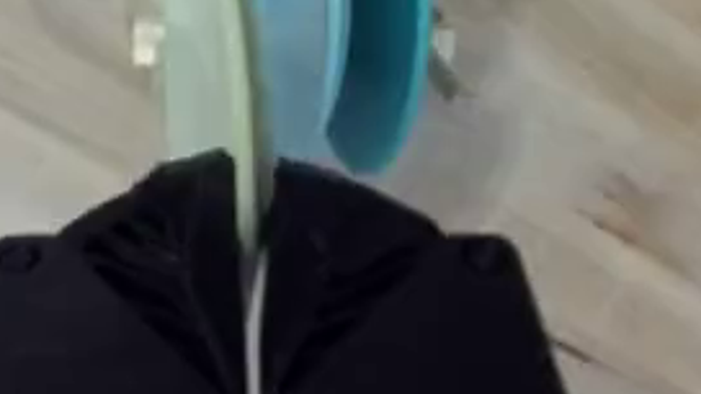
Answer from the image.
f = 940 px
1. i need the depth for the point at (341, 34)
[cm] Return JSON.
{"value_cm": 25.6}
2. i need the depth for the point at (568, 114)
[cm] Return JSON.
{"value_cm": 41.3}
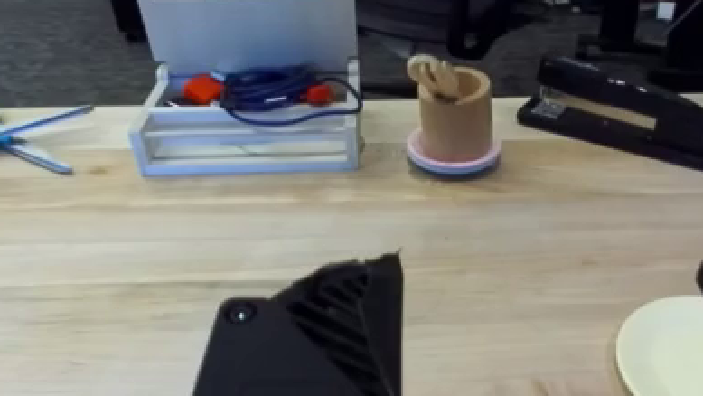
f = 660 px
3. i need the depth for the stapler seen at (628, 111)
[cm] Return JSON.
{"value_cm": 54.8}
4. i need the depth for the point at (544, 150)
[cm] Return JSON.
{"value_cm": 56.8}
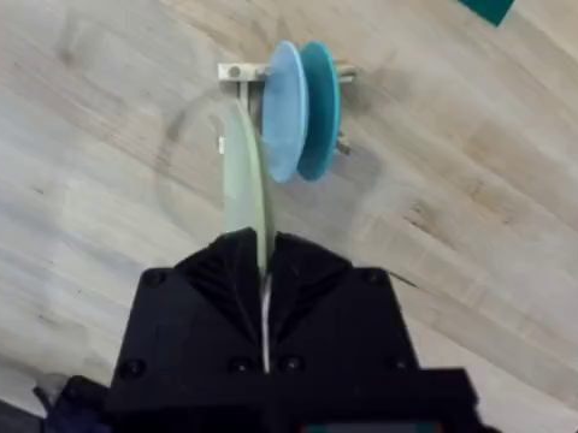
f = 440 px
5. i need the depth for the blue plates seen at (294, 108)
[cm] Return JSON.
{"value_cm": 32.9}
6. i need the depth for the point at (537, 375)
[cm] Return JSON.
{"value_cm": 56.6}
